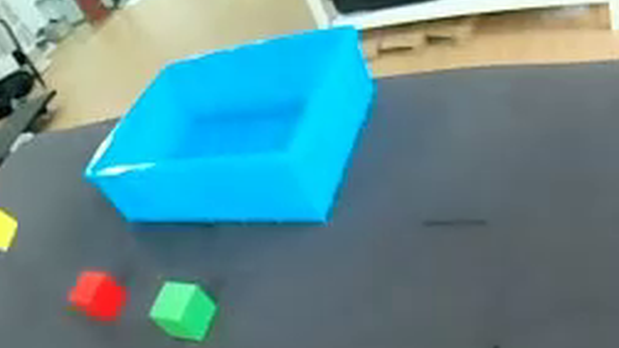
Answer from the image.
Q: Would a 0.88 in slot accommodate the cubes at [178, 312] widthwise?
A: no
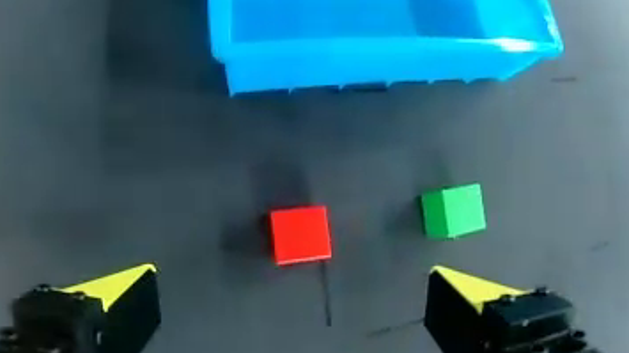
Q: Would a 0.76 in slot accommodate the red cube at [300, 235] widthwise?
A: no
